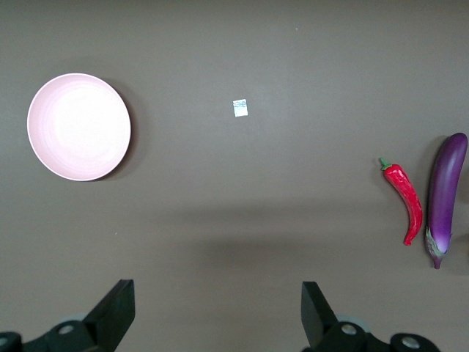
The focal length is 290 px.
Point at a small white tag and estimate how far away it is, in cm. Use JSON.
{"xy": [239, 105], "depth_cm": 52.9}
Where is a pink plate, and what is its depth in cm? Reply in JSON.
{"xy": [78, 121], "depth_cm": 54.0}
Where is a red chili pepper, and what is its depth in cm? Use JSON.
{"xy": [394, 174], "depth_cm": 51.2}
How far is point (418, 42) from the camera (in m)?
0.500
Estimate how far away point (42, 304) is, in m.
0.598
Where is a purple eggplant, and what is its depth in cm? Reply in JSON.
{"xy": [450, 159], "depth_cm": 48.8}
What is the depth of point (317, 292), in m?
0.134
